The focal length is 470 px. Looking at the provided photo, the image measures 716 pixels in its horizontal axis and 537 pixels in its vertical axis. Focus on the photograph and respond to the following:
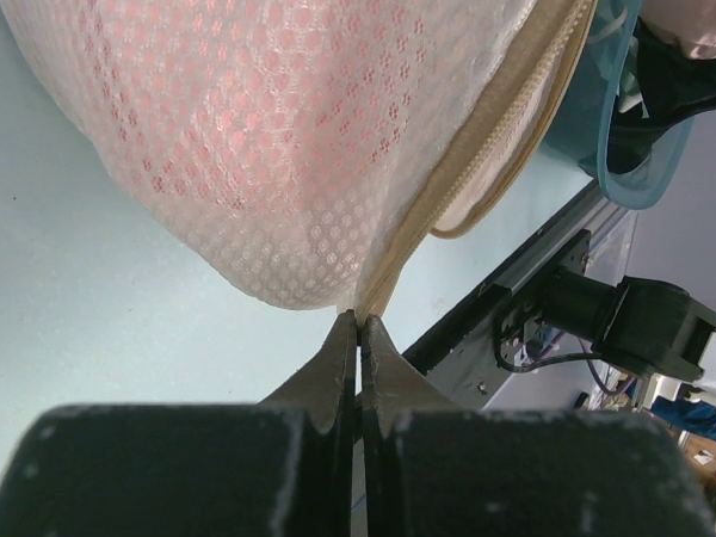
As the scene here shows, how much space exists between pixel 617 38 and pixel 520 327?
0.281m

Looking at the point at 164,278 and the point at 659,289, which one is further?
the point at 659,289

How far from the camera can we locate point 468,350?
42.2cm

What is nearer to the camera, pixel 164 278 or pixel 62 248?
pixel 62 248

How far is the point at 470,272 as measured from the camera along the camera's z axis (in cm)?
39.2

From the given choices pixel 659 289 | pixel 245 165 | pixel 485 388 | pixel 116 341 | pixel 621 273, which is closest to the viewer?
pixel 245 165

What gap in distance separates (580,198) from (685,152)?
0.228 m

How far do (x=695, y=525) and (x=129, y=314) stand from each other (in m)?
0.198

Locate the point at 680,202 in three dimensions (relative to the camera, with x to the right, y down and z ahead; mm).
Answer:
(463, -95, 656)

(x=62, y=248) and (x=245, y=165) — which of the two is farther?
(x=62, y=248)

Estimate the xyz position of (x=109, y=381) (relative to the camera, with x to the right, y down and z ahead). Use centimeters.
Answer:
(-10.3, 4.7, 19.3)

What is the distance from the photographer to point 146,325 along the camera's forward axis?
0.649 feet

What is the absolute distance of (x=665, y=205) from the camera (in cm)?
67.2

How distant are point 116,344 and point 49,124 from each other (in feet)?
0.286

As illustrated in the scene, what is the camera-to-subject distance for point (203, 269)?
209 millimetres

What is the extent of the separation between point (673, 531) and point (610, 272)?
754 millimetres

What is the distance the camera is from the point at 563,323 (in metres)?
0.474

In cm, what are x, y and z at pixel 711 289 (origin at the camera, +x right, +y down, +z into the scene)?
(52.4, 3.1, 67.6)

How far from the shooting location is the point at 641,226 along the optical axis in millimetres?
710

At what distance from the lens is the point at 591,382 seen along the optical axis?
33.49 inches

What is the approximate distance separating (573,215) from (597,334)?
5.75 inches

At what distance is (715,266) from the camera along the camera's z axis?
66.1 cm

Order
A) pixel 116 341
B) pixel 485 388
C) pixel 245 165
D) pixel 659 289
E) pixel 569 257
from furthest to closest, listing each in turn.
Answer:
pixel 569 257, pixel 485 388, pixel 659 289, pixel 116 341, pixel 245 165
